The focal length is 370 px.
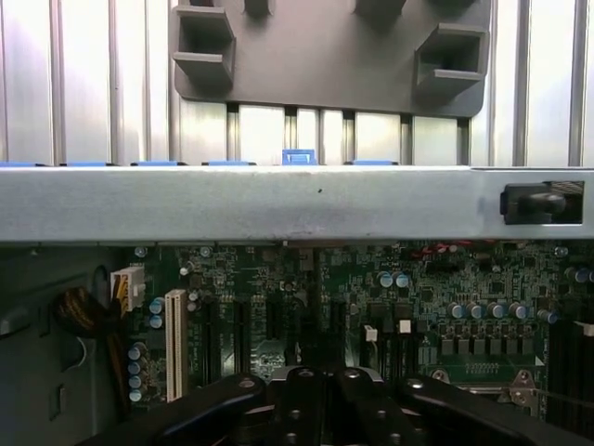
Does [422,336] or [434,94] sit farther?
[434,94]

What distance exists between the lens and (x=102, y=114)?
246mm

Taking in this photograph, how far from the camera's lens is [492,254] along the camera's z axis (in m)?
0.23

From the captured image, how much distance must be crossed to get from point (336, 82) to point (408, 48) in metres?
0.05

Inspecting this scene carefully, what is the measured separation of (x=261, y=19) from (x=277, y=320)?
0.648 ft

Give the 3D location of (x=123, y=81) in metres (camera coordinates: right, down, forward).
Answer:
(-0.117, -0.100, 0.246)

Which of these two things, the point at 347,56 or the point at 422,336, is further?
the point at 347,56

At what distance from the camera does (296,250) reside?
23.4 centimetres

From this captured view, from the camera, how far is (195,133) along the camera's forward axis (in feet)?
0.81

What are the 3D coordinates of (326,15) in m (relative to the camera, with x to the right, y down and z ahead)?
(0.020, -0.142, 0.243)

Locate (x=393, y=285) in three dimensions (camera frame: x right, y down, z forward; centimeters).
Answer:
(6.3, 3.7, 23.4)

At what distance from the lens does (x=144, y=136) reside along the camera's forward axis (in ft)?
0.81

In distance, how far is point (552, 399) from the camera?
237 mm

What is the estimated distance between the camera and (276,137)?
0.25 metres

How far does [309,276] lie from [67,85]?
208 mm

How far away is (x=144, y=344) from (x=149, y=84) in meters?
0.17

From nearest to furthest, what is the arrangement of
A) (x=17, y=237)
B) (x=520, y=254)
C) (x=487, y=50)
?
(x=17, y=237)
(x=487, y=50)
(x=520, y=254)

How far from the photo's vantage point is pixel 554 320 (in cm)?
22.8

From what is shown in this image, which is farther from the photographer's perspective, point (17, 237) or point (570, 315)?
point (570, 315)

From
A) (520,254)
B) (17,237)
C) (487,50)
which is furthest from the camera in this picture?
(520,254)

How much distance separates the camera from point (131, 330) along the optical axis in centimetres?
23.4

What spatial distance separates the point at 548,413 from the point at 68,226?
0.968ft

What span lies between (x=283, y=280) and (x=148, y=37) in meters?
0.19
